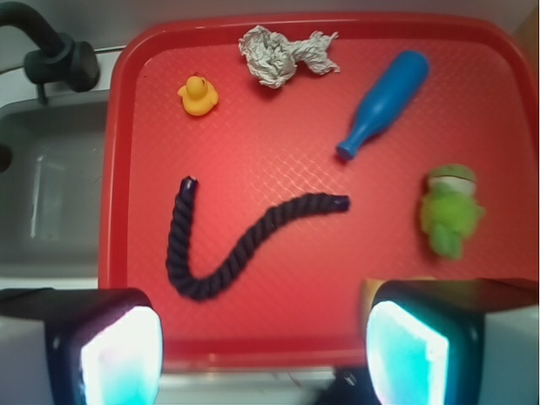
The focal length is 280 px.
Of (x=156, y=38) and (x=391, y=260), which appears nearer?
(x=391, y=260)

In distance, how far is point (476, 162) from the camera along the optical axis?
9.42 inches

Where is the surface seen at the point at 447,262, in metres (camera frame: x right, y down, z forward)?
(0.162, 0.048, 0.227)

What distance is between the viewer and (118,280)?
23.1 cm

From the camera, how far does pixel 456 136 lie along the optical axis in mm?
244

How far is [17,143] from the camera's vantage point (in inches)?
10.95

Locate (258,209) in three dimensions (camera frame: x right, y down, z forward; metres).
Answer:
(0.002, 0.003, 0.243)

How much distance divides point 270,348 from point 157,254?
123 millimetres

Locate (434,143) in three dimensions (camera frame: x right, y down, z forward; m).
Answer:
(0.162, -0.058, 0.244)

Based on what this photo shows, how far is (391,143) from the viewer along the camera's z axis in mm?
246

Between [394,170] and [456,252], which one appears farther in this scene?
[394,170]

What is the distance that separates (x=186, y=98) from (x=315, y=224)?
160mm

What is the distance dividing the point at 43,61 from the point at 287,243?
0.945ft

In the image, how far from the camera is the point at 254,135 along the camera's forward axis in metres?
0.254

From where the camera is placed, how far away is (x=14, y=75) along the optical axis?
11.46 inches

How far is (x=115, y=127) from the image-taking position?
0.247m

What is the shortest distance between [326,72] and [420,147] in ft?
0.362

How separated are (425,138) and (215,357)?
0.260m

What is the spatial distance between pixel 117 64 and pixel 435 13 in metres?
0.318

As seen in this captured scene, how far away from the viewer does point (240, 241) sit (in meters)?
0.227

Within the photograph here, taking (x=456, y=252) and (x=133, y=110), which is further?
(x=133, y=110)
